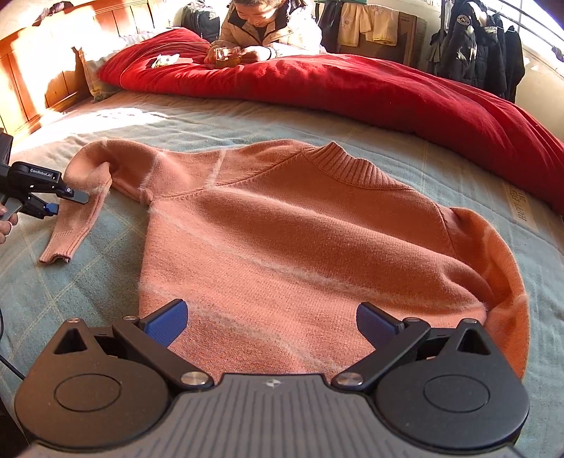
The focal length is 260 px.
Relative to the camera, the spot at (285, 144) sits at a depth of 37.1 cm.
The Euclidean distance from the spot at (419, 133) to the spot at (285, 144) measures 32.0 cm.
From where the picture was taken, the spot at (419, 133) is about 46.2 cm away.
